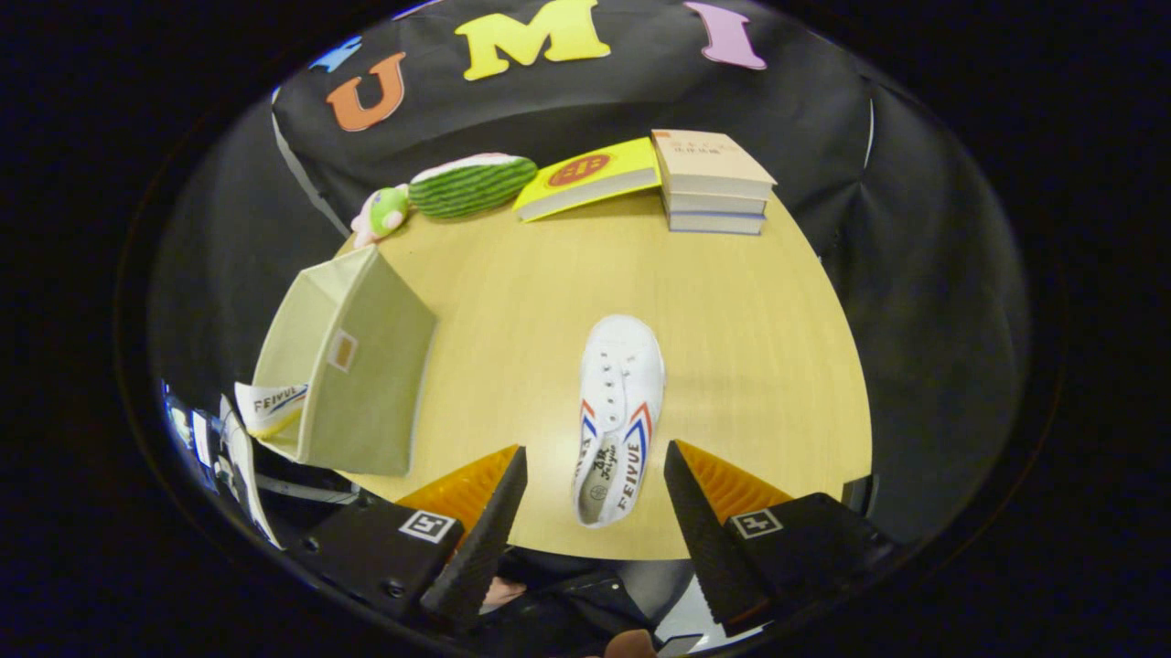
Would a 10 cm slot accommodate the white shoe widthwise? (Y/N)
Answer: Y
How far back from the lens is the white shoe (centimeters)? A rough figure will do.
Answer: Approx. 28 cm
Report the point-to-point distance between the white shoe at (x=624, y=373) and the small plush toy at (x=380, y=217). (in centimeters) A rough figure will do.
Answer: Approx. 67 cm
